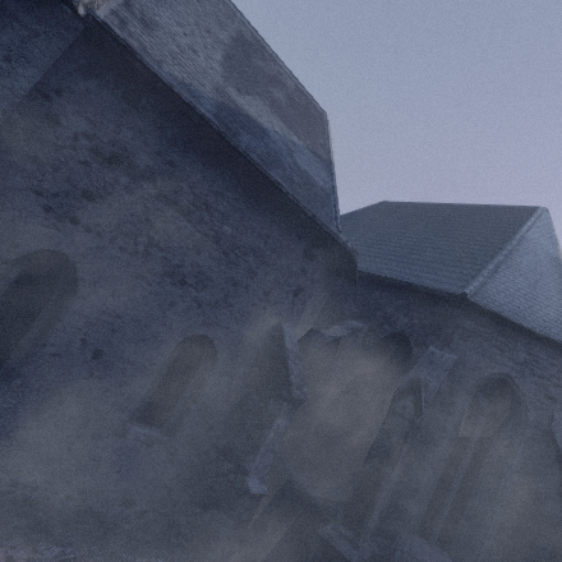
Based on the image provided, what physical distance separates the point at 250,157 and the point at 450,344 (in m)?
5.74

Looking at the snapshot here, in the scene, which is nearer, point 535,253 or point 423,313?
point 423,313

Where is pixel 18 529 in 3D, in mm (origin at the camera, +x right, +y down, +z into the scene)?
(-4025, 3831, 6998)

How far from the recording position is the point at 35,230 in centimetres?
634

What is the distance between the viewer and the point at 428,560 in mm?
7775

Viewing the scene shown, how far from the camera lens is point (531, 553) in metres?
6.96

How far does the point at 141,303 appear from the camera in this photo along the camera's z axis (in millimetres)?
7347

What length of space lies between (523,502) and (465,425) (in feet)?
5.29

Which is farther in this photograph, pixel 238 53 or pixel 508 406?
pixel 238 53

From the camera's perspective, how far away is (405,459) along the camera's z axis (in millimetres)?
7697

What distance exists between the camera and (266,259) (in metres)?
8.52

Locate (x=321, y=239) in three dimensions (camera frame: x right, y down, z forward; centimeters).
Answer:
(95, -97, 920)

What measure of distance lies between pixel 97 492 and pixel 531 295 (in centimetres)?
969

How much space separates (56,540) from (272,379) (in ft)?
14.1

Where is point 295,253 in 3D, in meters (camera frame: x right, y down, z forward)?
(0.36, -0.62, 8.89)

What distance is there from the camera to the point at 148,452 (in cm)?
792

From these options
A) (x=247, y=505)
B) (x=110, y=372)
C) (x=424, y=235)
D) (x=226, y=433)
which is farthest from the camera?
(x=424, y=235)

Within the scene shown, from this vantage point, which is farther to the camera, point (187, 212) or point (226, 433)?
point (226, 433)

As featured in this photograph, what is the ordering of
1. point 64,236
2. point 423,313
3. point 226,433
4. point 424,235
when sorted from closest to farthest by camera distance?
point 64,236 → point 226,433 → point 423,313 → point 424,235

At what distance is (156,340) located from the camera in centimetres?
761

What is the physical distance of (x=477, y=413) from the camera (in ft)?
28.0

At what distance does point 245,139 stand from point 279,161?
987 millimetres

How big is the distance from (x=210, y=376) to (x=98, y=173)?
4.21 meters
